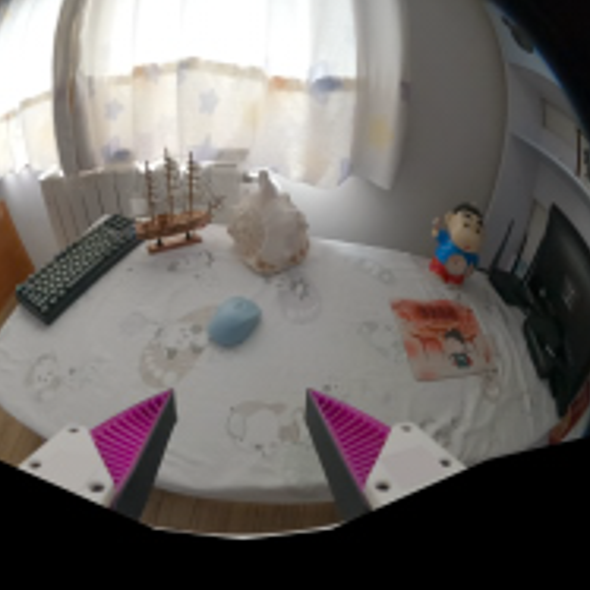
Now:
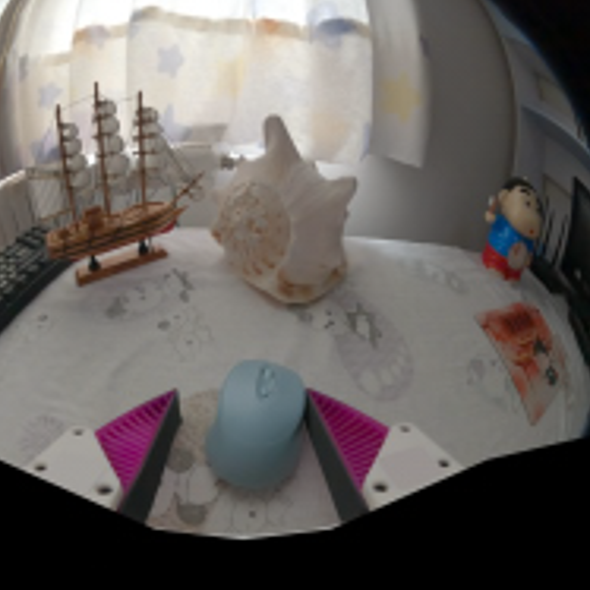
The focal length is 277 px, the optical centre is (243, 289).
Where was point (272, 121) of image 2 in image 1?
[262, 173]
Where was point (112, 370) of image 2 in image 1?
[170, 294]
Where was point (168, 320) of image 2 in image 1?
[199, 274]
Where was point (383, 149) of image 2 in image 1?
[364, 173]
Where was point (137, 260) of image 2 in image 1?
[184, 242]
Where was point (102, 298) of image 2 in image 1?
[164, 261]
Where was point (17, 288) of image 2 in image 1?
[113, 252]
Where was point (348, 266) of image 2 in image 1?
[306, 257]
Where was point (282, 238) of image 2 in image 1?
[260, 239]
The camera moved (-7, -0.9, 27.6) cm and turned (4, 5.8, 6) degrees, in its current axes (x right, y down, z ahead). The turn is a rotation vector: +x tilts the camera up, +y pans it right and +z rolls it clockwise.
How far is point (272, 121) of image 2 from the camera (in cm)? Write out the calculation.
In image 1: (262, 173)
Lens distortion: too large to triangulate
Depth ≈ 26.2 cm
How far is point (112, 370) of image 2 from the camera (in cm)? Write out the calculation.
In image 1: (170, 294)
Lens distortion: too large to triangulate
Depth ≈ 21.4 cm
